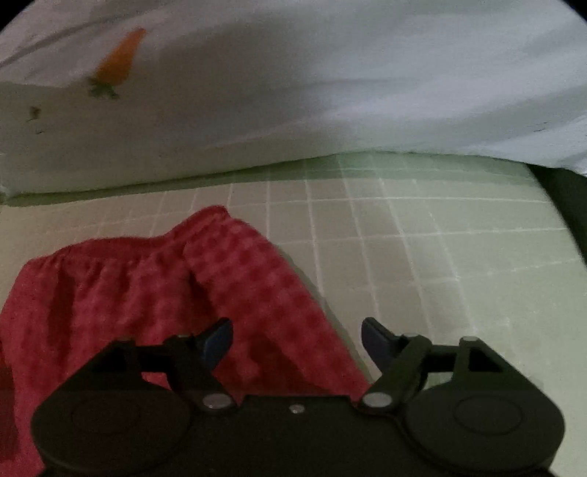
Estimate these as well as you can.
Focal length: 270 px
Q1. How far off is the point at column 87, row 345 from whoever took this picture? In millimeters, please. Reply in plain English.
A1. It's about 141 millimetres away.

Q2. If I'm looking through this camera, how far away is the point at column 340, row 236? In millimeters, please. Reply in plain English.
A2. 222 millimetres or so.

Q3. Would you say the point at column 245, row 240 sits under 350 millimetres away from the camera? Write 1 for yes and 0 for no.
A3. 1

Q4. Estimate how far from the lens the point at column 185, row 160 is. In millimeters, please. Reply in plain English.
A4. 246 millimetres.

Q5. What is the depth value of the point at column 147, row 300? In millimeters, please. Reply in plain English.
A5. Close to 169 millimetres.

Q6. Please tell me the depth of the point at column 206, row 170 as seen from the camera. In millimeters, please. Reply in plain English.
A6. The point at column 206, row 170 sits about 263 millimetres away.

Q7. What depth would a depth sensor at the camera report for the point at column 294, row 113? In millimeters, please. Reply in plain English.
A7. 210 millimetres from the camera.

